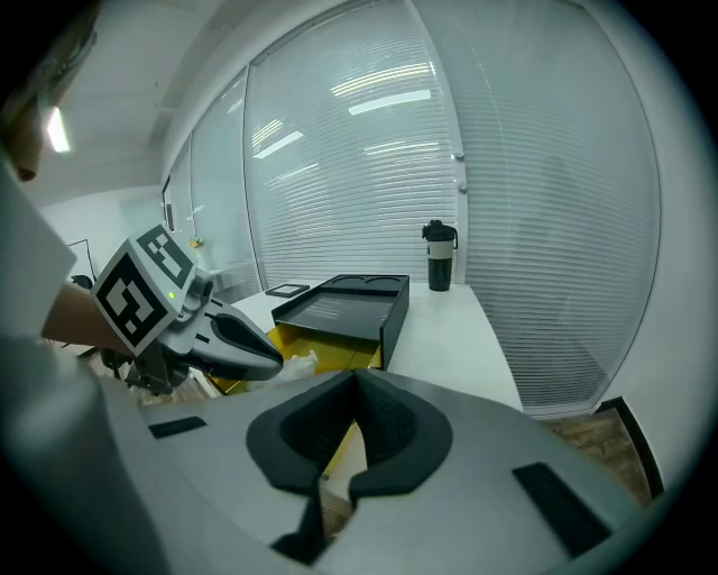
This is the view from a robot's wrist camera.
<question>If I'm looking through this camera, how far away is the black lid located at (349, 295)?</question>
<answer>14.1 in</answer>
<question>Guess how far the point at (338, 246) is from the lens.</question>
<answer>27.2 in</answer>
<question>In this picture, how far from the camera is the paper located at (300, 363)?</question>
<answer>7.8 in</answer>
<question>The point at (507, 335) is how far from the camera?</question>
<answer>20.2 in</answer>
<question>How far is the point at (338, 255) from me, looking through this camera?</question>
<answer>27.6 in</answer>
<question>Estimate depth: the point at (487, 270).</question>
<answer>19.4 in</answer>
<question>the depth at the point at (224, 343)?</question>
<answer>5.2 in</answer>
